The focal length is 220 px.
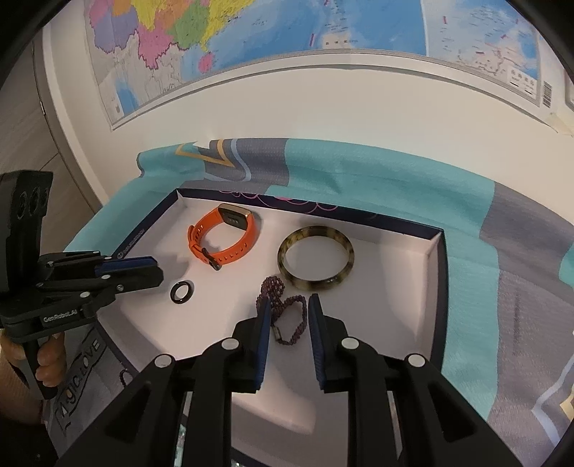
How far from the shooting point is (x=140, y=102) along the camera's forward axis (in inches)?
12.73

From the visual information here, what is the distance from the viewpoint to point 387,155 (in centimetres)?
20.7

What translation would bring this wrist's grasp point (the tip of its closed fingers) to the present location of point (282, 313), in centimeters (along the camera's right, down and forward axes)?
(-0.5, 1.0, 2.4)

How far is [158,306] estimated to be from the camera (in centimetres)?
17.3

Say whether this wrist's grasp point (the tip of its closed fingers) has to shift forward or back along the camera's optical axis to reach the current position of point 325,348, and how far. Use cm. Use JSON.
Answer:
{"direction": "back", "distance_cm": 5.0}

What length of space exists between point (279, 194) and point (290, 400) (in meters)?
0.22

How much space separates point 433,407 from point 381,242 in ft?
0.49

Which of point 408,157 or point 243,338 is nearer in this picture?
point 243,338

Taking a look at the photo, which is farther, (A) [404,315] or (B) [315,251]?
(B) [315,251]

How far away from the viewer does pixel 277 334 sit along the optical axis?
141mm

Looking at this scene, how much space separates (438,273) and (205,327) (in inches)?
7.05

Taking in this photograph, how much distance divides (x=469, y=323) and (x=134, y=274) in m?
0.26

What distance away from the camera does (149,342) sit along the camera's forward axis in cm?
14.9

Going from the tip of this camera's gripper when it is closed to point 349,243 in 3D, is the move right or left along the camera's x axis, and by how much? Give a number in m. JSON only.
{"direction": "right", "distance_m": 0.048}

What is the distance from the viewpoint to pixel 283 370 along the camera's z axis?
12.7 cm

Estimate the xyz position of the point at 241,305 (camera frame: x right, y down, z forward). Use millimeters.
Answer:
(-36, 44, 163)

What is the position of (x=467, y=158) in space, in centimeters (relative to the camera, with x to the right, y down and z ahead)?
(19.3, -9.6, 16.3)

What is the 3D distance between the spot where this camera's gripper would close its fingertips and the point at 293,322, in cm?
2.4

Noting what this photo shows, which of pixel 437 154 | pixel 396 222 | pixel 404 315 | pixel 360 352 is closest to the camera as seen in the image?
pixel 360 352

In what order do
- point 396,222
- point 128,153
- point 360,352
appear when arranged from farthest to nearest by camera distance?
point 128,153, point 396,222, point 360,352

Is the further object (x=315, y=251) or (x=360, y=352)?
(x=315, y=251)

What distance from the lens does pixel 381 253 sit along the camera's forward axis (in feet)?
0.56

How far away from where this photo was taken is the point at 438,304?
0.12 m

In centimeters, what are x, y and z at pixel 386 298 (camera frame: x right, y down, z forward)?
(7.2, 3.7, 14.7)

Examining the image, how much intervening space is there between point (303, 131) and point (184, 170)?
0.842 ft

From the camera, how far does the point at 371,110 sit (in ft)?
0.62

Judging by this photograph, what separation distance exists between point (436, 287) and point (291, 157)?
8.53 inches
